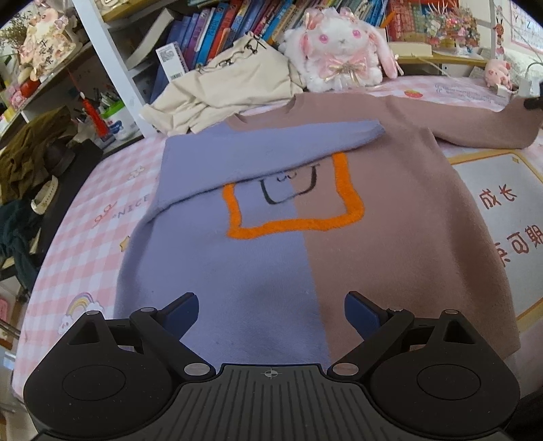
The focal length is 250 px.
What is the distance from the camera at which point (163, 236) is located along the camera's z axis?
0.912 feet

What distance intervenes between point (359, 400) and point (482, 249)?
0.646ft

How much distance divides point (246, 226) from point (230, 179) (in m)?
0.077

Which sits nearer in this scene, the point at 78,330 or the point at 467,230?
the point at 78,330

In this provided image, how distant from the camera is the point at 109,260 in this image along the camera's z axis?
0.292 meters

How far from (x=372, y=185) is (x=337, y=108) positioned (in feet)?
0.597

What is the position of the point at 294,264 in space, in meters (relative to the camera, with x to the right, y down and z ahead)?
(0.018, 0.025, 0.204)

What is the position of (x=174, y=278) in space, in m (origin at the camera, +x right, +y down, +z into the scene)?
(-0.097, 0.044, 0.236)

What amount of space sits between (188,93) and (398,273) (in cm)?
50.1

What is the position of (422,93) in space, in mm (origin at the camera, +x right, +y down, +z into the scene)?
(294, -275, 376)

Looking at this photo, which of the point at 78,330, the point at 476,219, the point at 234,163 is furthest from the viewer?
the point at 234,163

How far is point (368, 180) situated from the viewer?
0.820ft

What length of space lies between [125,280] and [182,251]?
0.075 m

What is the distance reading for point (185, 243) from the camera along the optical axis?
10.25 inches

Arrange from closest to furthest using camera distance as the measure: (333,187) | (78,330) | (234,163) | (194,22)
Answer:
(78,330) → (333,187) → (234,163) → (194,22)

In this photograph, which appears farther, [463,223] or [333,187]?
[333,187]

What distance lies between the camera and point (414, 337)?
8.1 cm

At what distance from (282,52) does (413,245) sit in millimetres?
485

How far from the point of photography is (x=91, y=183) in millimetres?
485

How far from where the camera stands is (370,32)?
33.9 centimetres

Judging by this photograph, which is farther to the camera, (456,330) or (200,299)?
(200,299)

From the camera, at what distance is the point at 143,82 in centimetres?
51.5

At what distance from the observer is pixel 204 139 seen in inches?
14.72
